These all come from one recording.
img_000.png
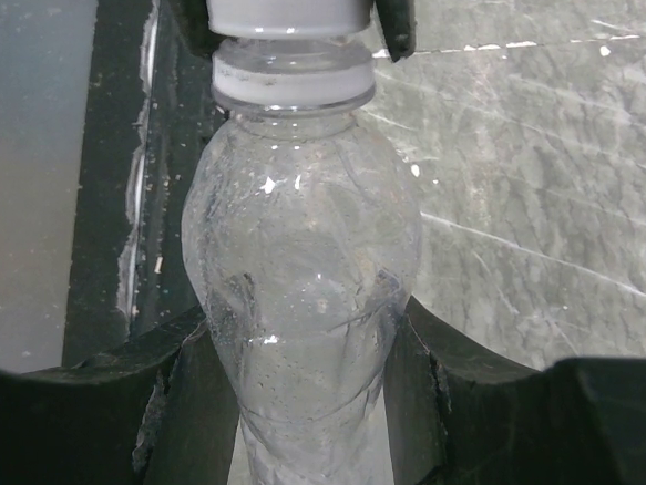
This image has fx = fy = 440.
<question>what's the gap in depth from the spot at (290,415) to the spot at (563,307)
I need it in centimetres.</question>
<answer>about 15.8 centimetres</answer>
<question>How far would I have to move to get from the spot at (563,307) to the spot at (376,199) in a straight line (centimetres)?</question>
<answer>about 22.1 centimetres</answer>
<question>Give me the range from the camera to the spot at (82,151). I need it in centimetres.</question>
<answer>about 33.5 centimetres</answer>
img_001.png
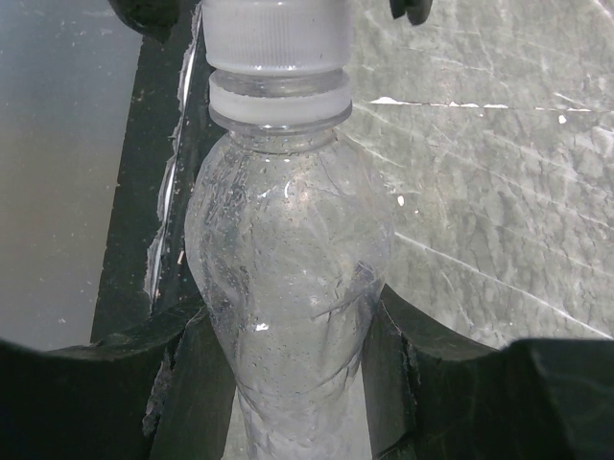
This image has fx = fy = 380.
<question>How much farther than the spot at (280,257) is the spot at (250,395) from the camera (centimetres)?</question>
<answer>about 2.2 centimetres</answer>
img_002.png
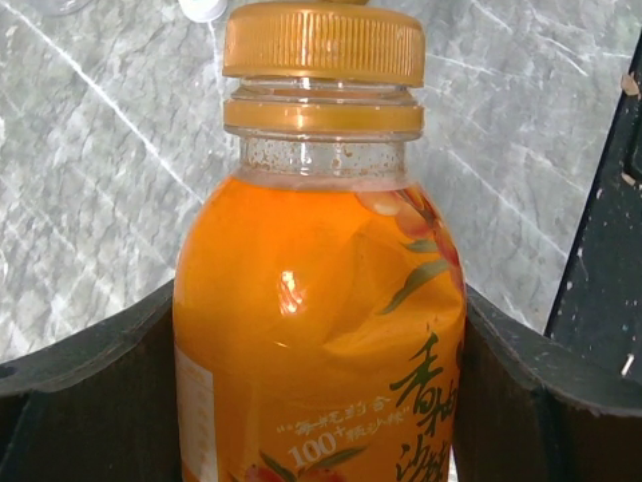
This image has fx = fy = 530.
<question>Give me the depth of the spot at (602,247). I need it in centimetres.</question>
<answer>about 29.2 centimetres</answer>
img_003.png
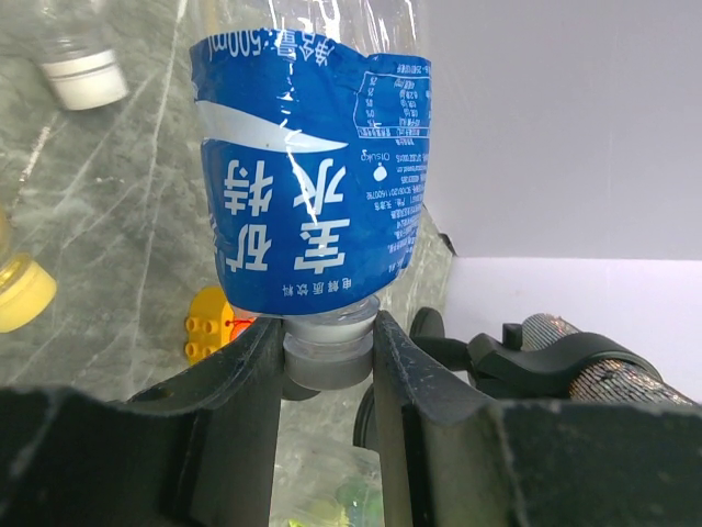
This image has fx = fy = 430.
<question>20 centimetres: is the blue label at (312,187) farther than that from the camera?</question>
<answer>no</answer>
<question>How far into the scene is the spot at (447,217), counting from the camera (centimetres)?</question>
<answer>about 66.9 centimetres</answer>
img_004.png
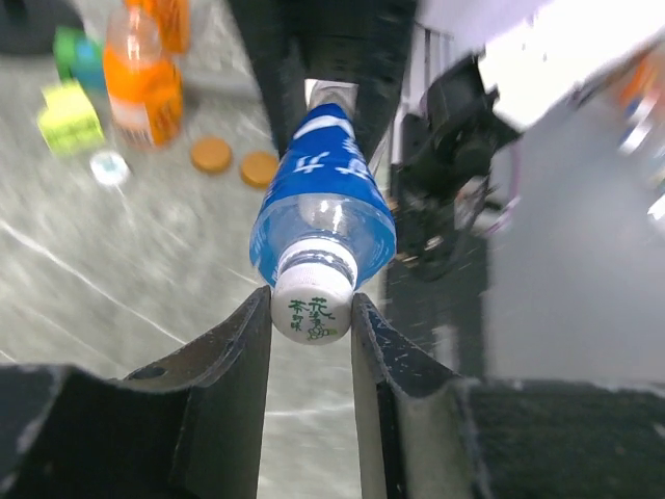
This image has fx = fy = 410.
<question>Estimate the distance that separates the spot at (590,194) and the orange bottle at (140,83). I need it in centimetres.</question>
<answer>about 56.6 centimetres</answer>
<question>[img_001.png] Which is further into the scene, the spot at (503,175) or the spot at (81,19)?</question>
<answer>the spot at (81,19)</answer>
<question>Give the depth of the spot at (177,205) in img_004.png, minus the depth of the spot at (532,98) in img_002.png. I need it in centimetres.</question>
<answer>6.8 centimetres</answer>
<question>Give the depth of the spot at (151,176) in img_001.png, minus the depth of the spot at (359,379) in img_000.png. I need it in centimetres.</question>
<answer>23.6 centimetres</answer>
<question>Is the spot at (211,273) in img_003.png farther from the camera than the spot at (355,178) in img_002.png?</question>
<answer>yes</answer>
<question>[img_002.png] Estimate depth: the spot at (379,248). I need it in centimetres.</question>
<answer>about 9.1 centimetres</answer>
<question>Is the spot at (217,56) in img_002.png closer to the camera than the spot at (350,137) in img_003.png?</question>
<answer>no</answer>
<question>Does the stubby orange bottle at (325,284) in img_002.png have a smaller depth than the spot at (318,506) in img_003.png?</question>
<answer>yes</answer>
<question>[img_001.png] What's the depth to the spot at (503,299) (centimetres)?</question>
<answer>about 28.3 centimetres</answer>
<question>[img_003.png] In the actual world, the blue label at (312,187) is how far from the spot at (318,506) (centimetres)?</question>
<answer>about 38.9 centimetres</answer>
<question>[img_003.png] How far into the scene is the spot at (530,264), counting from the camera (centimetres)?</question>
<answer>about 70.4 centimetres</answer>
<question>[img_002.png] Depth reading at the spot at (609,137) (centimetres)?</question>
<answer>about 30.8 centimetres</answer>
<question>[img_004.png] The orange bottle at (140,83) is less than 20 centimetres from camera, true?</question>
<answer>no</answer>
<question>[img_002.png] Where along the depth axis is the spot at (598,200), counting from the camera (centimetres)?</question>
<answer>about 29.8 centimetres</answer>
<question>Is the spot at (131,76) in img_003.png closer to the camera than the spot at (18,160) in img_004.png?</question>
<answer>yes</answer>
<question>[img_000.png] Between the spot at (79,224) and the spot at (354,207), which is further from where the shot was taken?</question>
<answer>the spot at (79,224)</answer>
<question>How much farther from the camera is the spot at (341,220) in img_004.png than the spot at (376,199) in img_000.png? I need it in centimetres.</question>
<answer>6.8 centimetres</answer>
